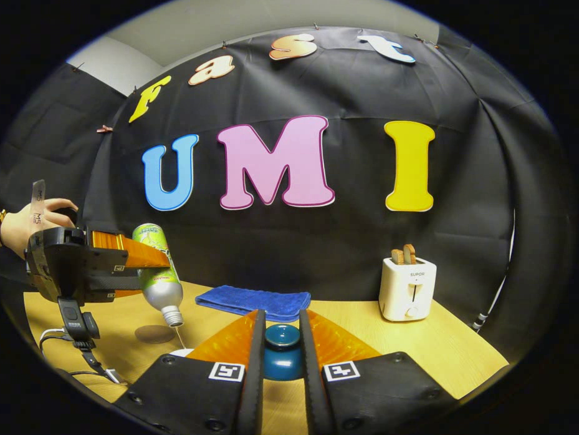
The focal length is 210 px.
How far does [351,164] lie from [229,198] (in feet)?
1.356

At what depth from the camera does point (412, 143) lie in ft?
1.519

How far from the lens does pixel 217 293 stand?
62.6cm

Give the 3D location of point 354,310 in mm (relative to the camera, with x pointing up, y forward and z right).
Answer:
(-303, 500, 193)

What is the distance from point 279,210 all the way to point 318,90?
496mm

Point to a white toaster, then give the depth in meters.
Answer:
[407,288], 0.357 meters

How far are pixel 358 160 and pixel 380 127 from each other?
0.149 meters

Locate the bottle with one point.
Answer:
(161, 278)

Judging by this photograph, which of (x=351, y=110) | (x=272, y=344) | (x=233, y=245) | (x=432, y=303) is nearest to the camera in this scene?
(x=272, y=344)

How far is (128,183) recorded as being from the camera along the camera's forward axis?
31.61 inches

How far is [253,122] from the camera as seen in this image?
61.9 cm

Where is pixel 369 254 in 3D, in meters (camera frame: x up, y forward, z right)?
(-0.125, 0.558, 0.241)

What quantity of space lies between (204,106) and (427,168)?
34.90 inches

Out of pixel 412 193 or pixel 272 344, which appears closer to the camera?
pixel 272 344

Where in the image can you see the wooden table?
(429, 344)

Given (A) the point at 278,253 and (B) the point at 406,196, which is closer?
(B) the point at 406,196

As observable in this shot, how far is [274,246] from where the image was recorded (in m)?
0.631

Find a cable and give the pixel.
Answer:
(46,337)

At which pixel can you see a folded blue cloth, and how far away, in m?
(253, 301), 0.577 m

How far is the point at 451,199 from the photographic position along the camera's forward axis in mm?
442

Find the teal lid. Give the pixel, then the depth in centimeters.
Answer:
[282, 359], 8.4 centimeters

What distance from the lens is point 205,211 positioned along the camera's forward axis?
68.3 centimetres

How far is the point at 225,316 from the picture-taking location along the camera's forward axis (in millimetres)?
490
